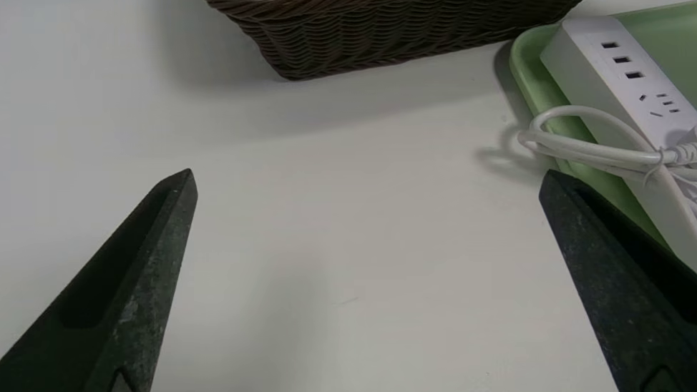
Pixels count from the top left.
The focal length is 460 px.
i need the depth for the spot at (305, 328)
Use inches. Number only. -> 10.1
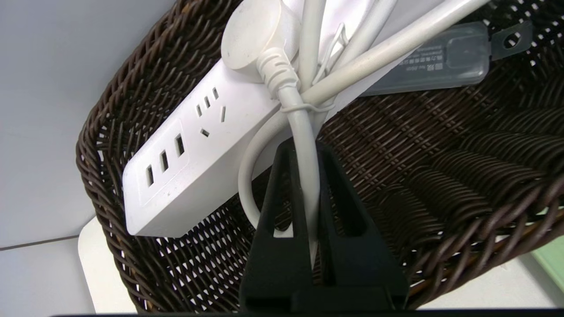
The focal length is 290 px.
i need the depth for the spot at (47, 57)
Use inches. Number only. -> 6.5
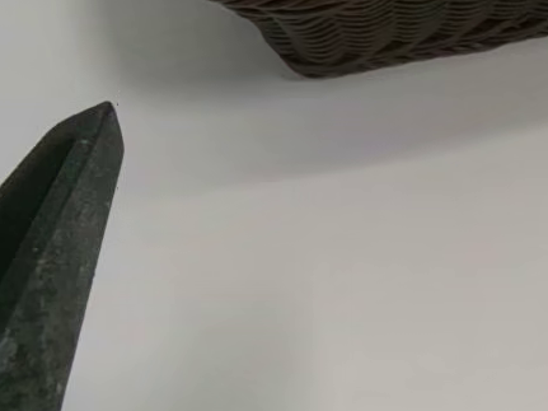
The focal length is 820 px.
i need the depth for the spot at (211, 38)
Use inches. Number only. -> 15.4
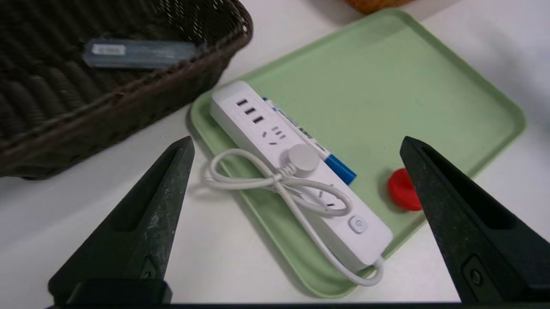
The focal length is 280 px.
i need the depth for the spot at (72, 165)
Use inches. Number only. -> 11.4
